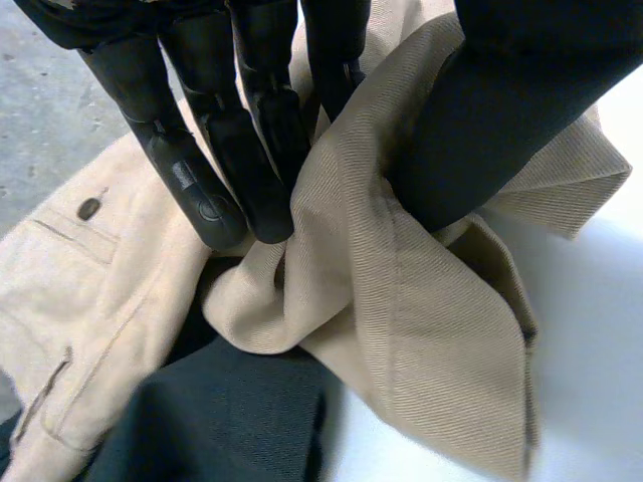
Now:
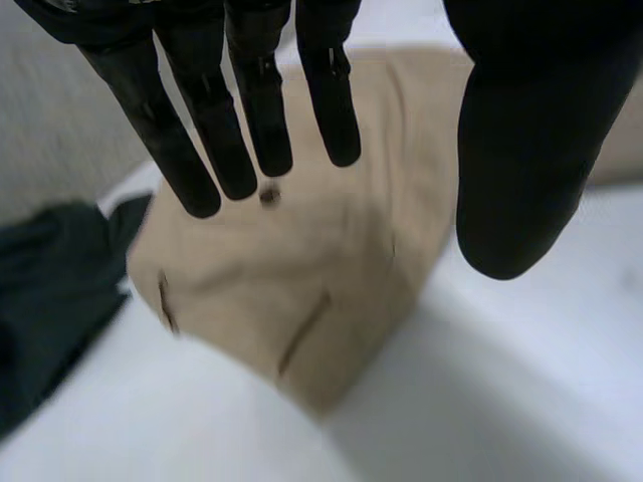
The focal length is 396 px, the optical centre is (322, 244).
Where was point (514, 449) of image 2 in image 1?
out of view
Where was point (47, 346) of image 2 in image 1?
[264, 420]
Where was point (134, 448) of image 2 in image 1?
out of view
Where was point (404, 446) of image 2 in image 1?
out of view
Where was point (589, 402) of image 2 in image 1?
out of view
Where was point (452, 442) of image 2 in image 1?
out of view
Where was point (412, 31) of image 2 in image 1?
out of view
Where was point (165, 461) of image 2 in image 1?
out of view
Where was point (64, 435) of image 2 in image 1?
out of view
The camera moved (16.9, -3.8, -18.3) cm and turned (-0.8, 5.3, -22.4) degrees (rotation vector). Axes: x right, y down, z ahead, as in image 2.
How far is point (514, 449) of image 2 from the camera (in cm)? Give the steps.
In image 1: out of view, so can't triangulate
Estimated depth ~ 17.6 cm
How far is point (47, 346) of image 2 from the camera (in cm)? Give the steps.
In image 1: (264, 420)
Lens distortion: small
Without the rotation = (264, 420) rotated by (0.8, -5.3, 22.4) degrees = (164, 375)
Disparity in x = 164 - 47 = 117 px
Pixels from centre = 164 - 322 = -158 px
Depth = (focal length * move right - pixels from centre * move ahead) / disparity = (396 * 16.9 - (-158) * (-18.3)) / 117 = (6692.4 - 2891.4) / 117 = 3801 / 117 = 32.5 cm
